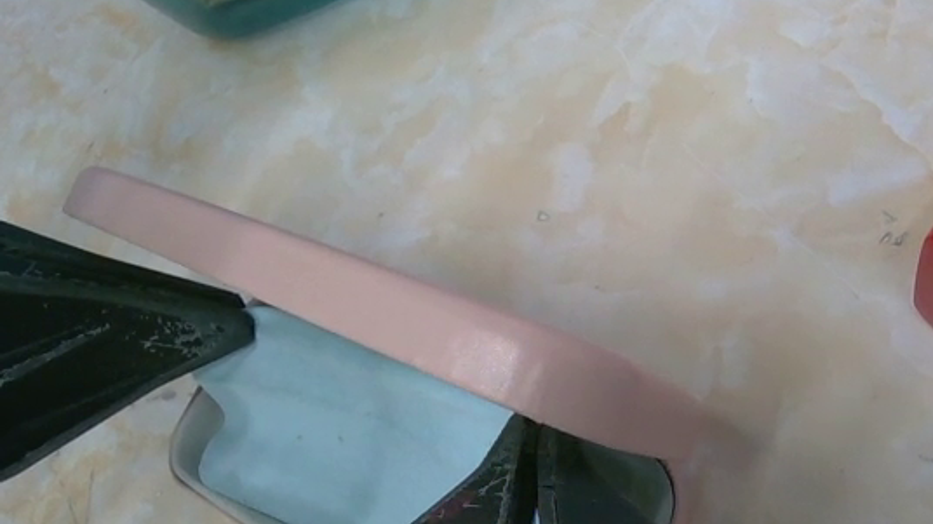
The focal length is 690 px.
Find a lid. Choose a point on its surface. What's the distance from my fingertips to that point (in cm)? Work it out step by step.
Where the fingertips would meet: pixel (539, 431), depth ≈ 14.9 cm
Lid: pixel (516, 362), depth ≈ 10.5 cm
Ahead = object depth − fingertip depth = 10.5 − 14.9 = -4.4 cm
Right of the fingertips ≈ -0.3 cm
Down from the fingertips ≈ -1.6 cm
Straight-line distance = √(ahead² + right² + down²) = √((-4.4)² + (-0.3)² + (-1.6)²) = 4.7 cm
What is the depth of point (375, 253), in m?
0.237
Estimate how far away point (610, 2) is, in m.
0.237
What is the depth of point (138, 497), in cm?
23.8
